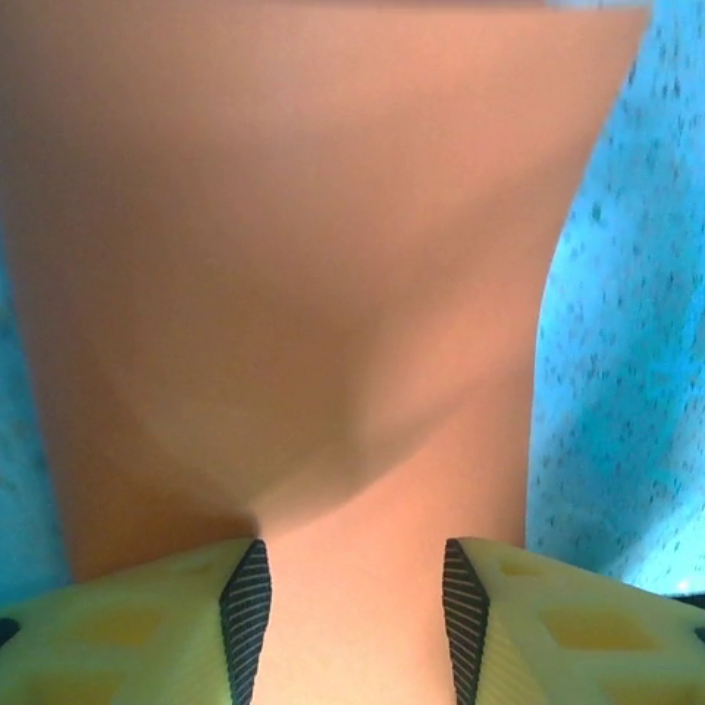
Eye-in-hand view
Which way should you move, and how far in each direction, so you point directly at the orange paper at (x=287, y=265)?

0.009 meters to the left, then 0.047 meters up

How far off is the orange paper at (x=287, y=265) from whoever took this picture?

roughly 0.079 meters

